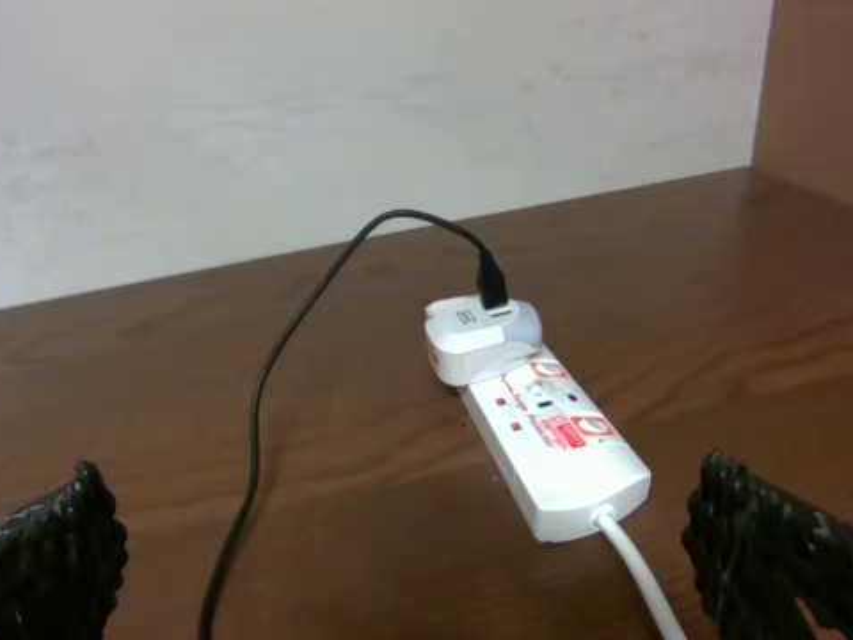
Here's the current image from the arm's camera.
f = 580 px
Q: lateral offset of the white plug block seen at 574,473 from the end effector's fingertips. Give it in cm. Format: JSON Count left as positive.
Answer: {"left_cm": -8.7}
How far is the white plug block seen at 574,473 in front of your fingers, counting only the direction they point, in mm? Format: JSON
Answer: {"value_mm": 153}
